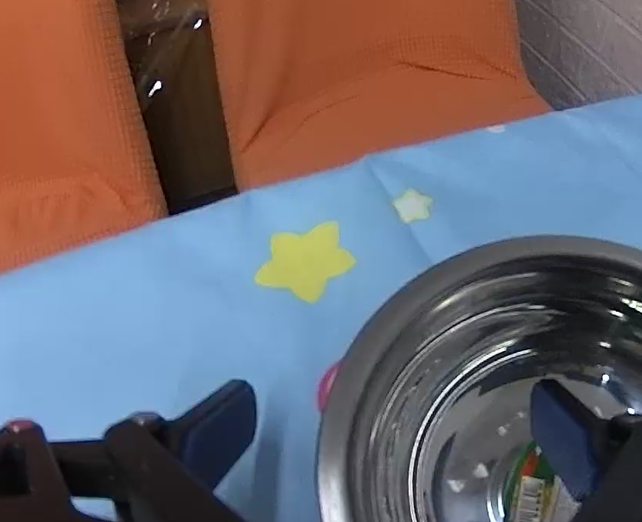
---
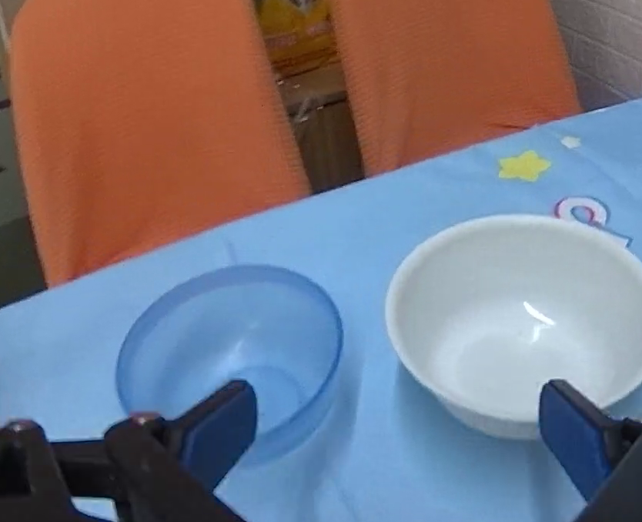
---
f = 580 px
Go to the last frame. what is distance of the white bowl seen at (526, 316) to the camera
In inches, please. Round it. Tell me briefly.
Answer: Depth: 10 inches.
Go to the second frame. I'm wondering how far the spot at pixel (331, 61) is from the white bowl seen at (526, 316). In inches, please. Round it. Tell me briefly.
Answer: Roughly 37 inches in a straight line.
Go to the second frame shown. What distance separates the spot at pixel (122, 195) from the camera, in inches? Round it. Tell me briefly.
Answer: The spot at pixel (122, 195) sits about 28 inches away.
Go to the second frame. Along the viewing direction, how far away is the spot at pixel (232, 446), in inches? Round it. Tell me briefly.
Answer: I'd say 5 inches.
